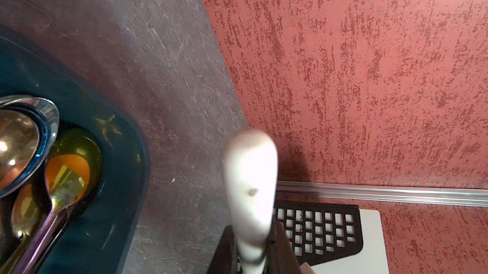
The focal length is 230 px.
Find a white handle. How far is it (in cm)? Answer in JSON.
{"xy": [252, 184], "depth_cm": 6.7}
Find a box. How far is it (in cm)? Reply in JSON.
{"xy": [128, 149], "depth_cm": 19.0}
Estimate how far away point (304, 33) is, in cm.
45.3
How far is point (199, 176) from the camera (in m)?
0.40
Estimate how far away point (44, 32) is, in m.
0.18
